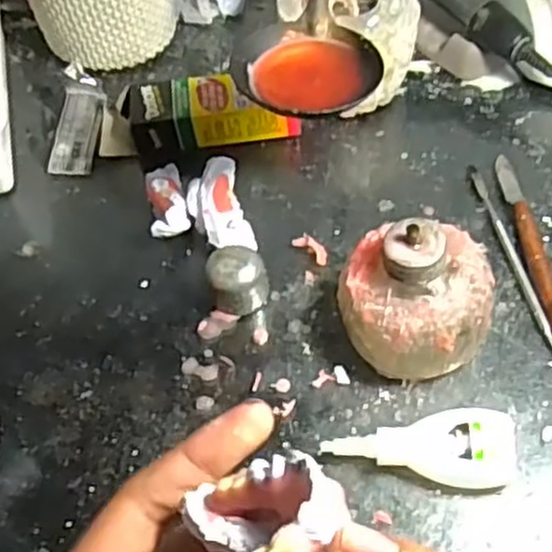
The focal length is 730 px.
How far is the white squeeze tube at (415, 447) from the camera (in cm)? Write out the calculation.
Endpoints: (319, 448), (515, 448)
Real size ≈ 9.1 cm
Size in pixels = 515 - 319 = 196 px
Depth = focal length · real size / size in pixels = 730 · 9.1 / 196 = 33.9 cm
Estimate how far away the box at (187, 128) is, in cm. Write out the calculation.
Endpoints: (98, 151), (301, 122)
Real size ≈ 13.0 cm
Size in pixels = √((301 - 98)² + (151 - 122)²) = 205 px
Depth = focal length · real size / size in pixels = 730 · 13.0 / 205 = 46.3 cm
